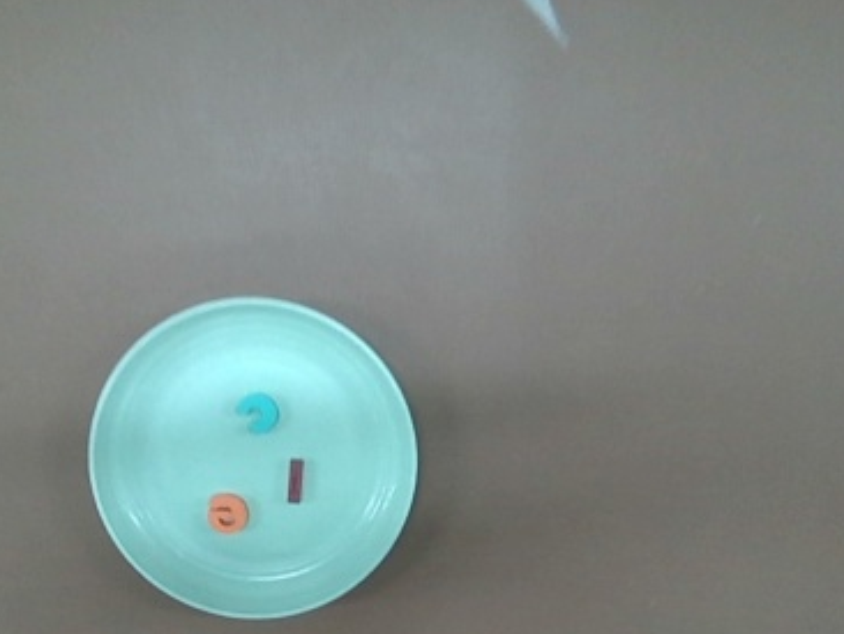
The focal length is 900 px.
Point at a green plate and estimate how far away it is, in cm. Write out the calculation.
Position in the image: (238, 388)
Edge pixels: (91, 457), (416, 457)
Span in pixels = 416 - 91 = 325 px
Actual span ≈ 19.6 cm
Distance from the camera = focal length · actual span / span in pixels = 900 · 19.6 / 325 = 54.3 cm
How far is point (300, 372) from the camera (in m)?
0.55
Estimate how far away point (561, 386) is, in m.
0.56
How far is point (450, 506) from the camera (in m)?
0.57
